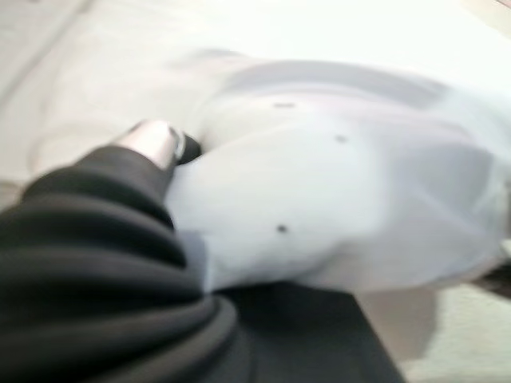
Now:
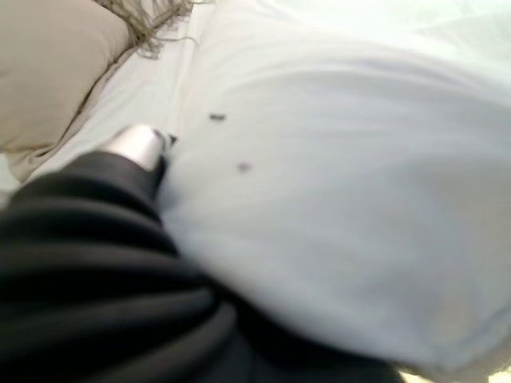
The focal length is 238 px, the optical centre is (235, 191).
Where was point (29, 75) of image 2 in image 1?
out of view
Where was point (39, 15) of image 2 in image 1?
out of view
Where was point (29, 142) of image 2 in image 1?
out of view
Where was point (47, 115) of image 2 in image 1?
out of view
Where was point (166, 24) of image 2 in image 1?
out of view
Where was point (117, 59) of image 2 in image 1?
out of view
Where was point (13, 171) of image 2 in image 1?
out of view
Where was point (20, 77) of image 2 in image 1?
out of view
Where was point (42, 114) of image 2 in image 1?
out of view
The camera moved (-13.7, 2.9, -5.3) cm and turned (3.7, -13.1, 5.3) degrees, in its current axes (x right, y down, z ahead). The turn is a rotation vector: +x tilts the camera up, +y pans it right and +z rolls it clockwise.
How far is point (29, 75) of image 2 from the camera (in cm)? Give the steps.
In image 1: out of view, so can't triangulate
Estimated depth: about 52.0 cm
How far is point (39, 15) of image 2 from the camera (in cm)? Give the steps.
In image 1: out of view, so can't triangulate
Estimated depth: about 62.4 cm
